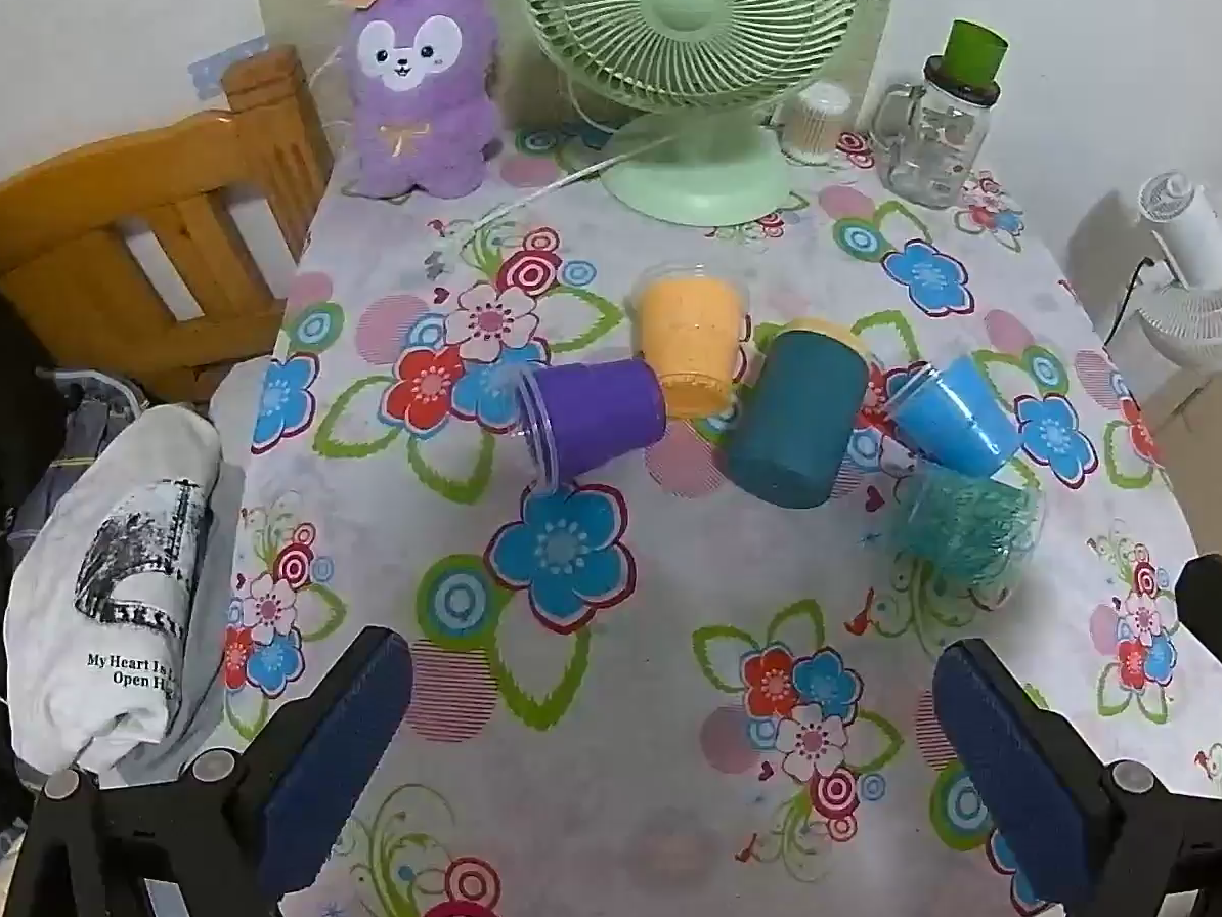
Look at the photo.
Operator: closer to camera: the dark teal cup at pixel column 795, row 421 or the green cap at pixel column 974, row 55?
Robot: dark teal cup
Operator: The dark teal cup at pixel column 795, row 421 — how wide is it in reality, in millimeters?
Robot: 70
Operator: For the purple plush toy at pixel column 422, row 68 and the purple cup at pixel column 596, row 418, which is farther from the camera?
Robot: purple plush toy
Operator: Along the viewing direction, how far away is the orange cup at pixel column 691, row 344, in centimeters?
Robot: 36.8
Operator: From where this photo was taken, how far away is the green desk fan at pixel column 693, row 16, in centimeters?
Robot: 30.1
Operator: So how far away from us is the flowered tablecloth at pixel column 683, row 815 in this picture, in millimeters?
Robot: 288
